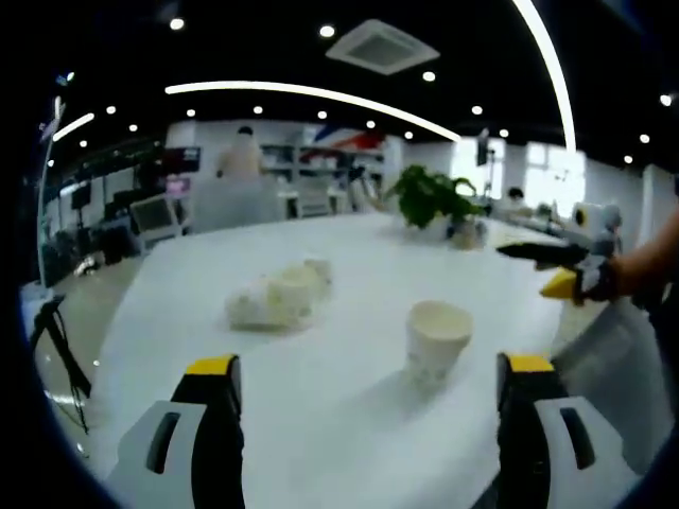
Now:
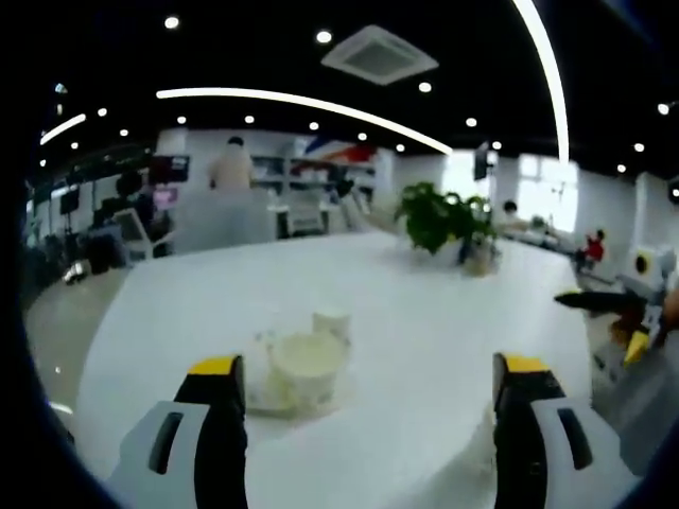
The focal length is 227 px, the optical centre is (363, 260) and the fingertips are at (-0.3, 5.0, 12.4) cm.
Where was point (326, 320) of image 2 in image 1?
[318, 273]
